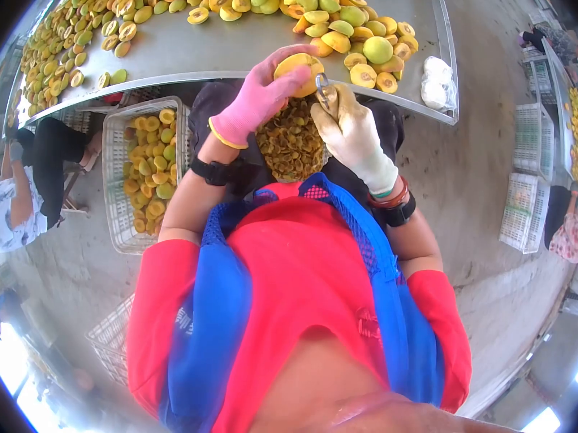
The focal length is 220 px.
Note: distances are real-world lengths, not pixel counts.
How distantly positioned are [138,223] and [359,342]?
905 millimetres

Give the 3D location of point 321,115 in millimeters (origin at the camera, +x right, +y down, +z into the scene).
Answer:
(40, -126, 254)

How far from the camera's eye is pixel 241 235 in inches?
10.55

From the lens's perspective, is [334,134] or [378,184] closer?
[334,134]

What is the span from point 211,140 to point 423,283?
35.2 cm

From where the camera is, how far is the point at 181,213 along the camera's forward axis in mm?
309

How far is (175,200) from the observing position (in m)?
0.308

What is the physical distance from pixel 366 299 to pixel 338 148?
0.181 m

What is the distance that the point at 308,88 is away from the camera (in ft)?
0.861

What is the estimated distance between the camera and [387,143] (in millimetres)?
440

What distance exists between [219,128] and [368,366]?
0.315 metres

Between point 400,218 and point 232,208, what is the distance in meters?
0.255

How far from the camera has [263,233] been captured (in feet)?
0.901

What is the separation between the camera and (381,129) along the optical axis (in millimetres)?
434

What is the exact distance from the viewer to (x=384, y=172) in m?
0.272

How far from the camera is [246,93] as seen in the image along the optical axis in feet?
0.808

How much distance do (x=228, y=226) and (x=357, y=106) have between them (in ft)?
0.804

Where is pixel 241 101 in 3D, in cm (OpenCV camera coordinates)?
(-6.3, -14.7, 25.2)

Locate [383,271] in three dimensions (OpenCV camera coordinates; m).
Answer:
(0.087, 0.052, 0.188)

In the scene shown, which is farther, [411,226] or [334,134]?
[411,226]
